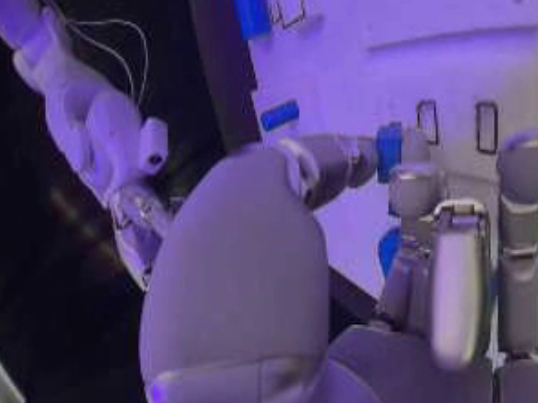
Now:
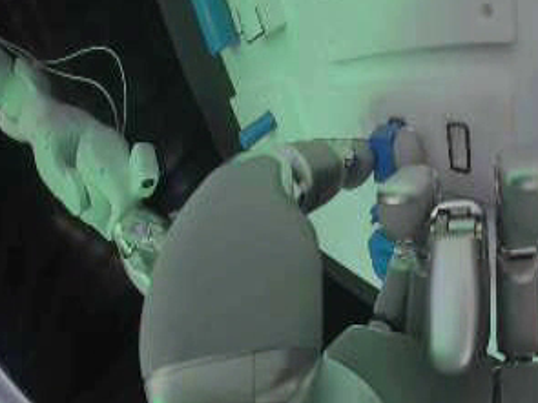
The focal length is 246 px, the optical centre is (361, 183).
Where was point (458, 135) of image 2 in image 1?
[487, 115]
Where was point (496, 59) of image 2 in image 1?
[523, 44]
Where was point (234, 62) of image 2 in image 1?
[261, 52]
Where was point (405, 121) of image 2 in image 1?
[436, 102]
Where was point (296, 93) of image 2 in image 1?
[324, 84]
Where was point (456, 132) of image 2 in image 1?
[485, 112]
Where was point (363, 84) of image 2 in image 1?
[396, 71]
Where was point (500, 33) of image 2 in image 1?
[527, 18]
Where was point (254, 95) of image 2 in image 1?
[279, 82]
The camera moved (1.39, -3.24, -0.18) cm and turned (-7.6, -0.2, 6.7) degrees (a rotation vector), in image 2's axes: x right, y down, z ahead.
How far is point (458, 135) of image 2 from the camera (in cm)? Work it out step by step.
Same point in image 1: (487, 115)
Lens distortion: too large to triangulate
Estimated depth ~ 11.5 cm
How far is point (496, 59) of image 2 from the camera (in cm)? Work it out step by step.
Same point in image 1: (523, 44)
Lens distortion: too large to triangulate
Estimated depth ~ 8.8 cm
